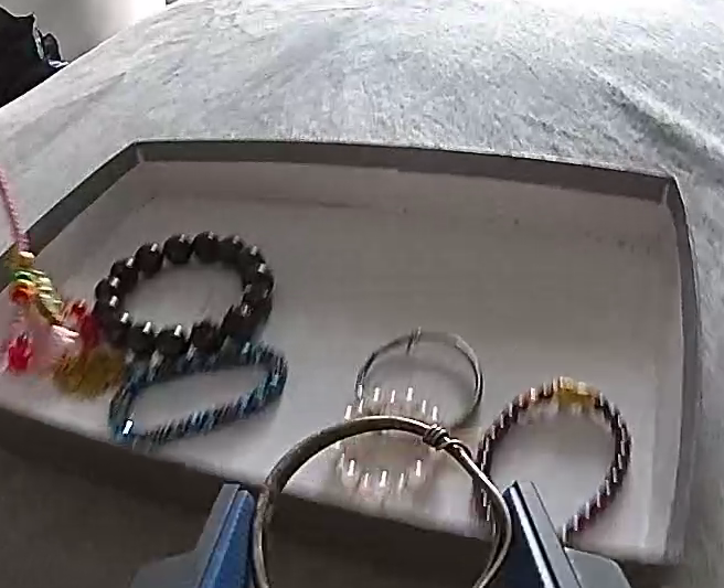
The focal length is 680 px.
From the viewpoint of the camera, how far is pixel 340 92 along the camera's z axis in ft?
1.567

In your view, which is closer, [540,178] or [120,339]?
[120,339]

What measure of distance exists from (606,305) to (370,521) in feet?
0.490

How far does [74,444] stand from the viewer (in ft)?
0.693

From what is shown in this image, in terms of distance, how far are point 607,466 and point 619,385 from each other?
37 mm

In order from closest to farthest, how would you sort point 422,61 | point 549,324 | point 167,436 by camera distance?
1. point 167,436
2. point 549,324
3. point 422,61

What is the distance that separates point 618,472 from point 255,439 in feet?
0.417

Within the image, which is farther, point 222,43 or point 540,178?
point 222,43

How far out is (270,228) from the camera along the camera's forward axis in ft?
1.127

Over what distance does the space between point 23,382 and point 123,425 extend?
6.4 centimetres

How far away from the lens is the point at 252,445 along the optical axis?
0.238m

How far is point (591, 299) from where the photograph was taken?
10.79 inches

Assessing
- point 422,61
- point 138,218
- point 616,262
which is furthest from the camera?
point 422,61

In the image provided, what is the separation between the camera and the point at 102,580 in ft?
0.645

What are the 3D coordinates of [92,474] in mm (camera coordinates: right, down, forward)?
(-97, 64, 225)

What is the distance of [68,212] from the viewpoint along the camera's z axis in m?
0.336

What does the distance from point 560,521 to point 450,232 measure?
16.1 cm

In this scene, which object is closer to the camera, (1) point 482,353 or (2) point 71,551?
(2) point 71,551

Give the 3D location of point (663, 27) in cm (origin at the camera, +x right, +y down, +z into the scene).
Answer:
(27.1, -24.6, 54.0)

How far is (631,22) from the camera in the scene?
552 mm

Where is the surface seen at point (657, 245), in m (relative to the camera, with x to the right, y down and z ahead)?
(0.134, -0.024, 0.289)

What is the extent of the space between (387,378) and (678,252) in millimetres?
128

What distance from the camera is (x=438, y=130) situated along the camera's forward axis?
1.356ft
